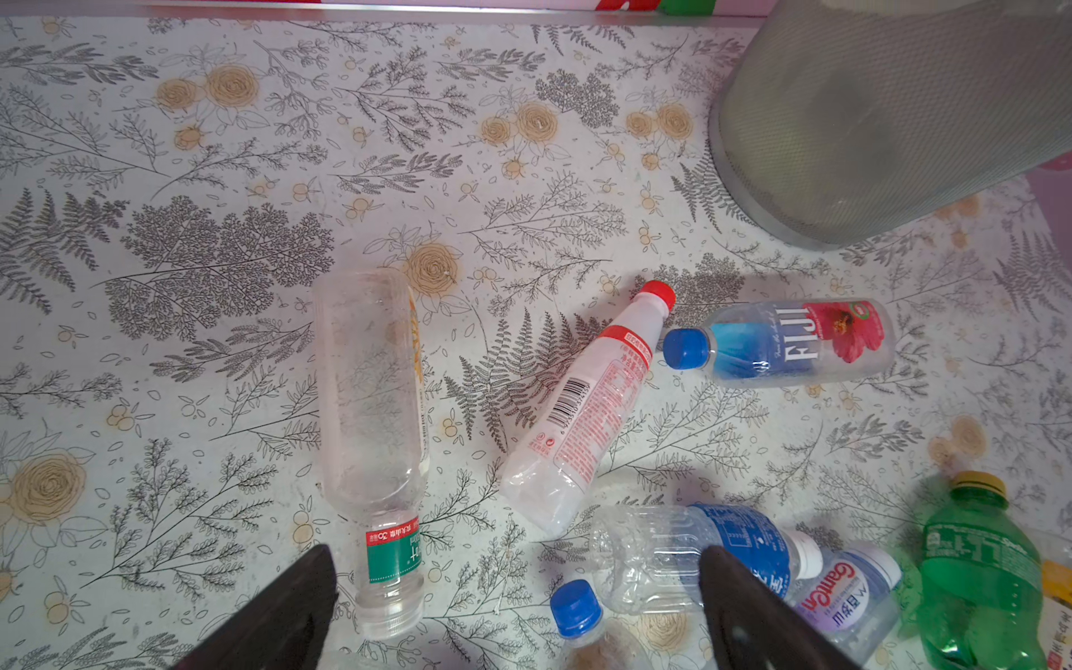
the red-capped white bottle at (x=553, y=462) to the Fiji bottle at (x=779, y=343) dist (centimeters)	18.6
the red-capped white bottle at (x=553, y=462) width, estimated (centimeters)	5.0
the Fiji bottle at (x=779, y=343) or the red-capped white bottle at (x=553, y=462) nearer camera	red-capped white bottle
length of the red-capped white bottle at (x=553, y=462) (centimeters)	19.7
